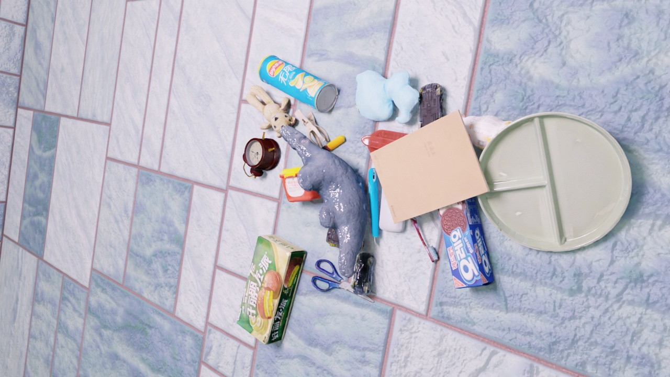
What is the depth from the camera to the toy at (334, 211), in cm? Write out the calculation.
Opposite edges: (284, 125), (352, 274)
True size across the line of sight ~ 34.5 cm
Apparent size = sqrt((352 - 284)**2 + (274 - 125)**2) = 164 px
Focal length ~ 480 px
Distance = focal length * true size / apparent size = 480 * 34.5 / 164 = 101.0 cm
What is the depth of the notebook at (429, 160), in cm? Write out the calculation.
Opposite edges: (380, 185), (474, 150)
True size across the line of sight ~ 18.4 cm
Apparent size = sqrt((474 - 380)**2 + (185 - 150)**2) = 100 px
Distance = focal length * true size / apparent size = 480 * 18.4 / 100 = 88.3 cm
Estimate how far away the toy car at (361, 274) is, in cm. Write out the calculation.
Opposite edges: (365, 252), (360, 295)
True size across the line of sight ~ 9.2 cm
Apparent size = sqrt((365 - 360)**2 + (295 - 252)**2) = 43 px
Distance = focal length * true size / apparent size = 480 * 9.2 / 43 = 102.7 cm
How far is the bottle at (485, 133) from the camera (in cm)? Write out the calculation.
Opposite edges: (463, 122), (511, 122)
True size across the line of sight ~ 8.5 cm
Apparent size = 511 - 463 = 48 px
Distance = focal length * true size / apparent size = 480 * 8.5 / 48 = 85.0 cm
